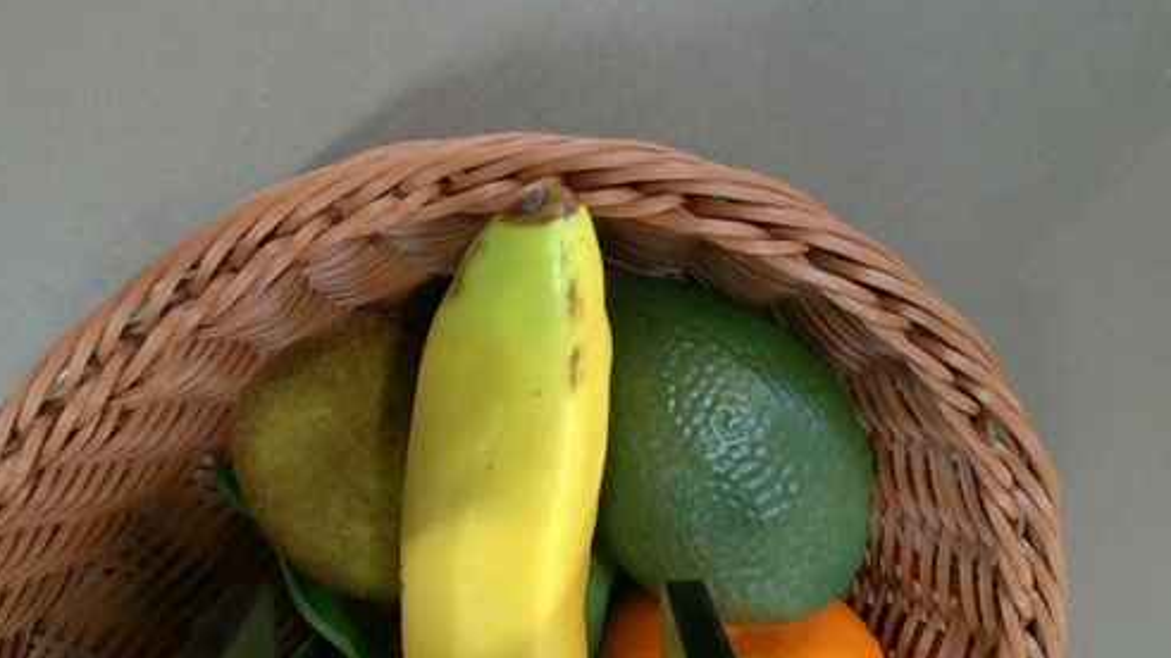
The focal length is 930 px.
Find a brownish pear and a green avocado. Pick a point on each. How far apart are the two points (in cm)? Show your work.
Brownish pear: at (332, 458), depth ≈ 19.6 cm
Green avocado: at (723, 449), depth ≈ 18.1 cm
Difference across the image ≈ 8.0 cm
Depth difference = 19.6 − 18.1 = 1.5 cm
Straight-line distance = √(difference across the image² + depth difference²) = √(8.0² + 1.5²) = 8.1 cm
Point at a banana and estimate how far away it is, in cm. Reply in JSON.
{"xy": [511, 518], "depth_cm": 16.7}
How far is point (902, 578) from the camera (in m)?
0.231
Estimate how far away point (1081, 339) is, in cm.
26.2
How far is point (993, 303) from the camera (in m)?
0.258
